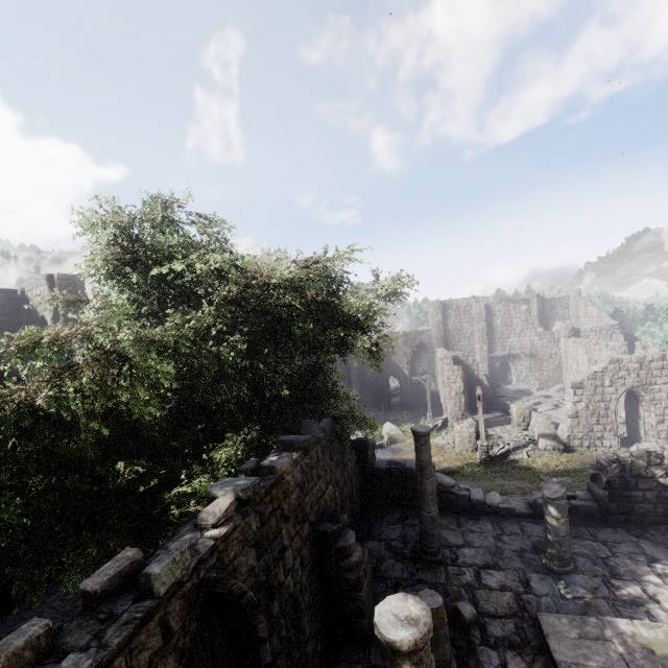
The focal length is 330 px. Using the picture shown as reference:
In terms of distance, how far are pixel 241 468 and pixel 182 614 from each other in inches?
105

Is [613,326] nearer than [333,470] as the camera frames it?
No

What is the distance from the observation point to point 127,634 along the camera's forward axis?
3.07m

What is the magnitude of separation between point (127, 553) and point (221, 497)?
5.03 feet

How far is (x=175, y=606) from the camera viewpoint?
3.66 meters

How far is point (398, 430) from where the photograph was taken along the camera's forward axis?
1158 inches

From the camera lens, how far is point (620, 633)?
6984 mm

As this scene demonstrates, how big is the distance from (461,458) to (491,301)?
2496 cm

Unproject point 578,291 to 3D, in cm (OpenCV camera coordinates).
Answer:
(3417, -590, 4662)

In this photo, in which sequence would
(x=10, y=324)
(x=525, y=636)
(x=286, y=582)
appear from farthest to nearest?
1. (x=10, y=324)
2. (x=525, y=636)
3. (x=286, y=582)

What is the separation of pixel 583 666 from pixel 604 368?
19682 mm

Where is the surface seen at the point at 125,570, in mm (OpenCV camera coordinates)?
(-2323, 2638, 3727)

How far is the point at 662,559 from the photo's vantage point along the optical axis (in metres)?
9.27

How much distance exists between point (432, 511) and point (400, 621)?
23.9 ft

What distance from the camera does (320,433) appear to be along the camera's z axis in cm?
869

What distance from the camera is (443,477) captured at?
12805mm

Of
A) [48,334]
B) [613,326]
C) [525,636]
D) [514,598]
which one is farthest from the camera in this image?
[613,326]

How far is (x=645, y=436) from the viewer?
69.1 ft

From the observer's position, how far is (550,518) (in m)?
9.30

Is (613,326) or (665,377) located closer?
(665,377)

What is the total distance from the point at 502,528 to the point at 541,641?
418 centimetres

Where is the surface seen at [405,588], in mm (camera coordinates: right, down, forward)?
(1968, 6997, 9195)

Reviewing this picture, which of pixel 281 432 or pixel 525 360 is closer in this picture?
pixel 281 432
